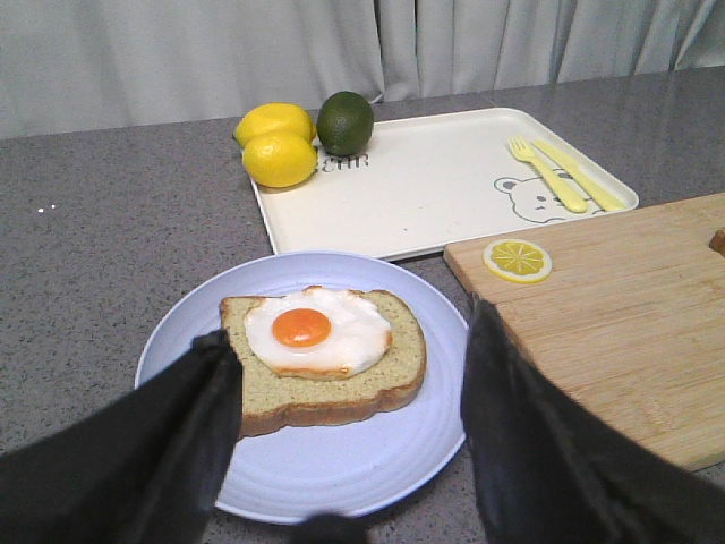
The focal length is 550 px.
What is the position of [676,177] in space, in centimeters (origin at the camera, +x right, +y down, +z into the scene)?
(35.4, -7.8, 63.2)

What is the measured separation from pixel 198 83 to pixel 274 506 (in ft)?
1.83

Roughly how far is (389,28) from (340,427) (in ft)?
1.81

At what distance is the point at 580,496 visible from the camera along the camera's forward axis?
7.2 cm

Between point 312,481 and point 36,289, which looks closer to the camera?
point 312,481

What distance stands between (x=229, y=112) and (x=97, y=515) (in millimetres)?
732

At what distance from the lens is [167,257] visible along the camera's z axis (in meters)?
0.50

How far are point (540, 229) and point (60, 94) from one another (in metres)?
0.57

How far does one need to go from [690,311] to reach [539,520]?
417mm

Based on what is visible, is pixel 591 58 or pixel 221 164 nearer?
pixel 221 164

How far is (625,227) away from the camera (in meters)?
0.52

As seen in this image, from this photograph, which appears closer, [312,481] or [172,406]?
[172,406]

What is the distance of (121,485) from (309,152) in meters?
0.53

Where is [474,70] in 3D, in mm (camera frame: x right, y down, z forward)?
(162, -258, 817)

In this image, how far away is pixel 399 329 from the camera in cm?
40.3

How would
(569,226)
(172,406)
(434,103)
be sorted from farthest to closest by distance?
(434,103) > (569,226) > (172,406)

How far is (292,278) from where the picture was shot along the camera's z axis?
17.97 inches

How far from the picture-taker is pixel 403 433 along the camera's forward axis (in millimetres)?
359

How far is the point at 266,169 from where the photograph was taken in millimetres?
564

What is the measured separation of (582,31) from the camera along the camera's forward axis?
831 millimetres

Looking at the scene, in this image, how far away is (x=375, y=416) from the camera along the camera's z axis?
0.37m

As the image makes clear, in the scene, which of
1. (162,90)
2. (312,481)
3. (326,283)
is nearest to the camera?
(312,481)

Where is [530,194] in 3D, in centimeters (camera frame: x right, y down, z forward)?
(17.8, -5.6, 59.3)
